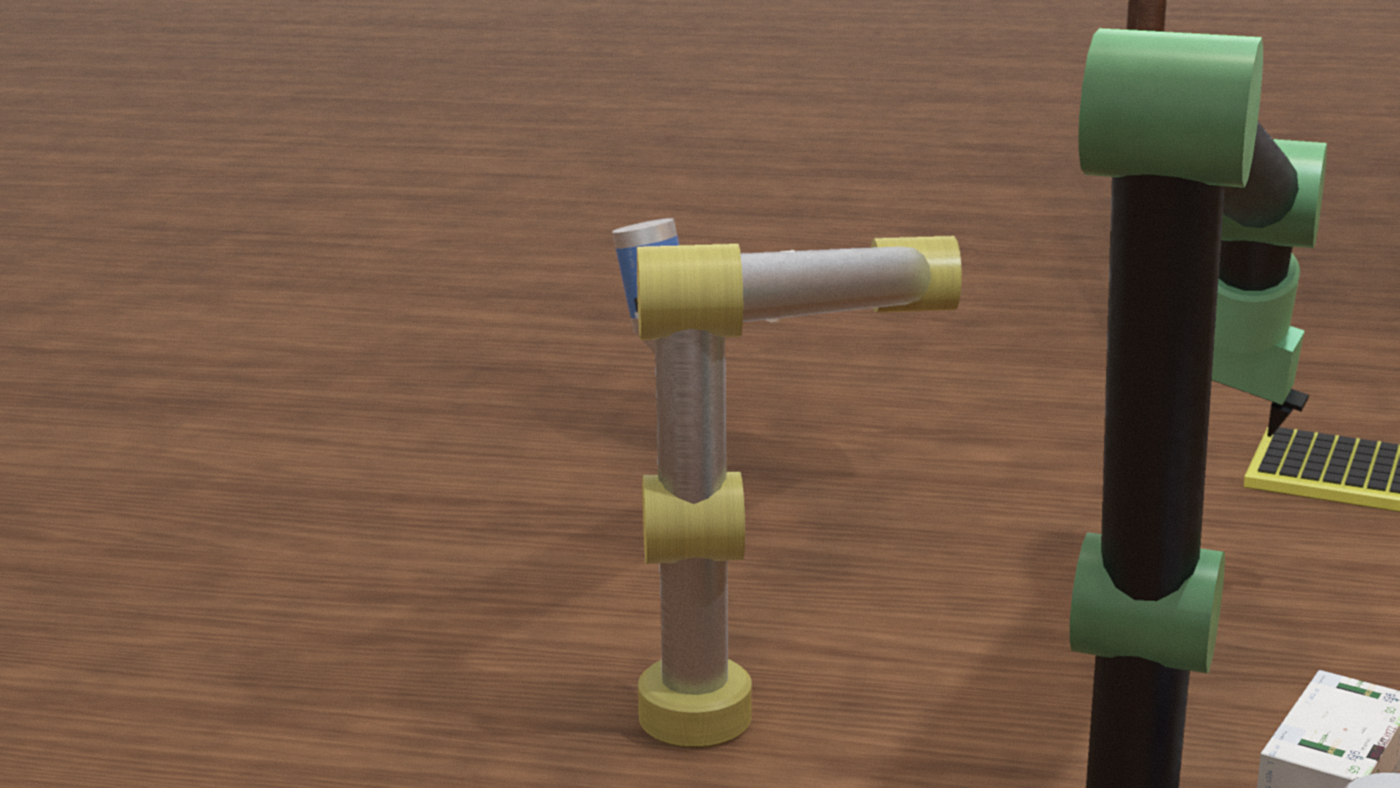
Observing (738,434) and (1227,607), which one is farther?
(738,434)

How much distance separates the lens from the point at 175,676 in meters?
1.440

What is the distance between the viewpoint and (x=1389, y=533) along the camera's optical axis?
1651 millimetres

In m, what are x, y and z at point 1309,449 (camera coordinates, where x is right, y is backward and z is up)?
(0.570, -1.790, -0.052)

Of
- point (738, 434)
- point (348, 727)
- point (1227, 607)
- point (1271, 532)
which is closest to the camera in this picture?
point (348, 727)

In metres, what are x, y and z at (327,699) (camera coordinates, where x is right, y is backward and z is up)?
(-0.273, -1.406, -0.224)

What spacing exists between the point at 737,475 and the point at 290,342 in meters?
0.969

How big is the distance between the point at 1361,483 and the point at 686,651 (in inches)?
28.25

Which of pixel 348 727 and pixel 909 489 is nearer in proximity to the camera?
pixel 348 727

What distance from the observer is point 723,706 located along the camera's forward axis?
132.9 centimetres

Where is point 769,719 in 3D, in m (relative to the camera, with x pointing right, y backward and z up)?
(0.050, -1.374, -0.233)

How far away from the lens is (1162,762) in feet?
3.704

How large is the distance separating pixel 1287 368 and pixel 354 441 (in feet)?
2.943

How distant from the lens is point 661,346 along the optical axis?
1.264 m

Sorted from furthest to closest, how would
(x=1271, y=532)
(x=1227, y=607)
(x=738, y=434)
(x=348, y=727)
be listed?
1. (x=738, y=434)
2. (x=1271, y=532)
3. (x=1227, y=607)
4. (x=348, y=727)

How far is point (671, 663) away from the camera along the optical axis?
1.336 metres

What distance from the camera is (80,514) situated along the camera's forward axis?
1.714 m

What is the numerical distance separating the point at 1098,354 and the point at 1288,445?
316 millimetres

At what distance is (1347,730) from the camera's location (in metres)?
1.212

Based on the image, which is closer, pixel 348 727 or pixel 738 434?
pixel 348 727

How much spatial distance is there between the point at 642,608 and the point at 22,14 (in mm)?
3116

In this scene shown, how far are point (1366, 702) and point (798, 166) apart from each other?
1.715 metres

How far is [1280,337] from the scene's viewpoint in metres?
1.397
